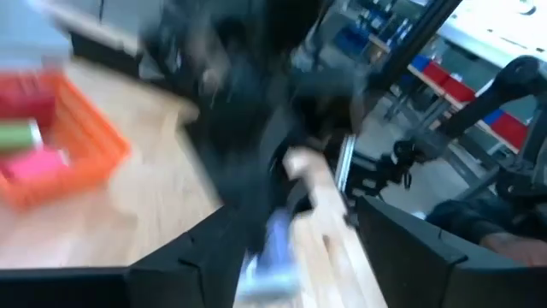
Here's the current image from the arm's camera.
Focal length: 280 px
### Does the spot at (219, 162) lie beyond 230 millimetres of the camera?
no

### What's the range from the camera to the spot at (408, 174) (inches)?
approx. 30.7 inches

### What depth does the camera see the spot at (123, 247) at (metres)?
approx. 0.281 metres

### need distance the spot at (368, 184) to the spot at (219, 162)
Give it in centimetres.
approx. 68.1 centimetres

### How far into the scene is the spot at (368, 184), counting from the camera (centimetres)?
approx. 75.9 centimetres

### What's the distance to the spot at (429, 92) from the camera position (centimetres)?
approx. 366.0 centimetres

